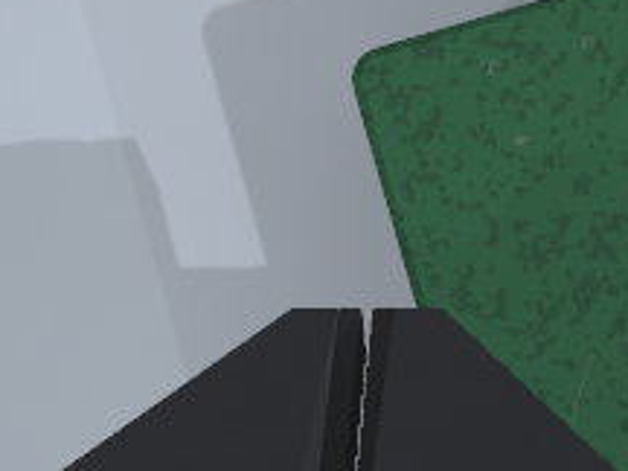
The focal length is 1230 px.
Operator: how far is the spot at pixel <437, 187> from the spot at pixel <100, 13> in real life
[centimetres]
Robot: about 6.3 cm
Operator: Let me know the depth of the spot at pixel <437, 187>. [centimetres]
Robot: about 12.5 cm
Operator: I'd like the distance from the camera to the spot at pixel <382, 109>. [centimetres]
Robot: about 12.6 cm
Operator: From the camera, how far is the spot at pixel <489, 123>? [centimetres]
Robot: about 12.4 cm
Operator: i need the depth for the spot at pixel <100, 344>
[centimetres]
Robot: about 16.7 cm
